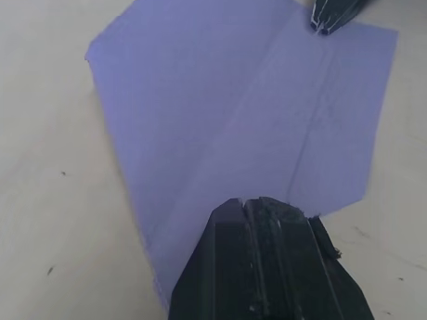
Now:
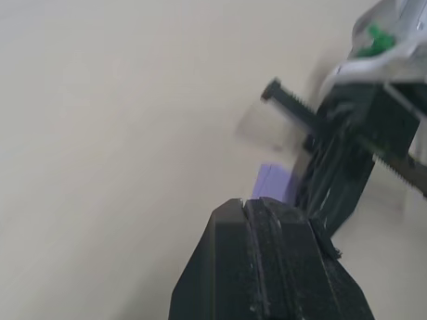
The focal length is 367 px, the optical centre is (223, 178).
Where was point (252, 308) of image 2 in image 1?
on the gripper
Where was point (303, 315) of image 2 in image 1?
on the gripper
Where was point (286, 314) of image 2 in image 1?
on the gripper
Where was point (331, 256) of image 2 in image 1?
on the gripper
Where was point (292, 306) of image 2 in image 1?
on the gripper
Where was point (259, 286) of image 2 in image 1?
on the gripper
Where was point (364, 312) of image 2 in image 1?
on the gripper
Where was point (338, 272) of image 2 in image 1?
on the gripper
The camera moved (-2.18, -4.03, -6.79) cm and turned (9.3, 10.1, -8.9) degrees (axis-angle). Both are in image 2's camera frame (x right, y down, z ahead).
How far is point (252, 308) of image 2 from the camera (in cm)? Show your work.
Same point in image 1: it moves with the camera, so can't triangulate
Depth ≈ 5.7 cm
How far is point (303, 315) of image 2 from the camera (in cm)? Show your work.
Same point in image 1: it moves with the camera, so can't triangulate
Depth ≈ 5.6 cm
